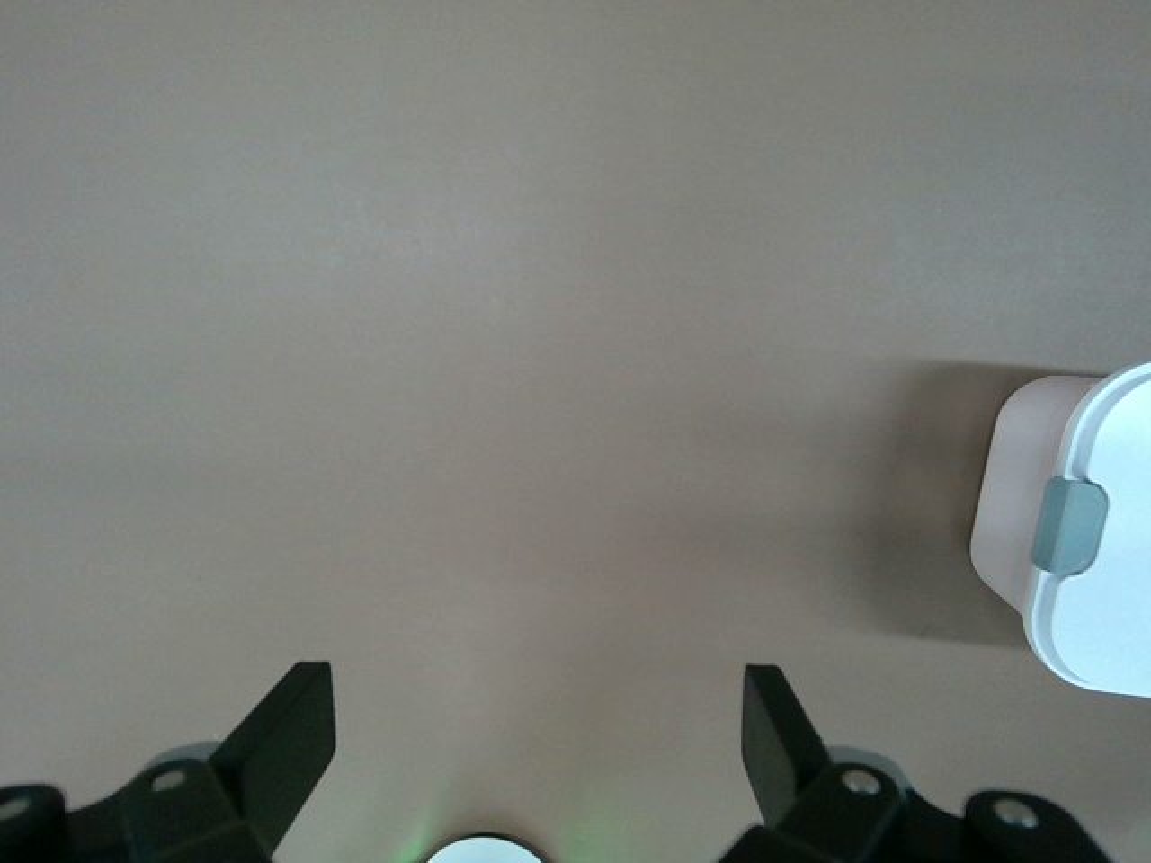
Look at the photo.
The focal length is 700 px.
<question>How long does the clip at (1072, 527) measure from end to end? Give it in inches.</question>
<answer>2.7</answer>
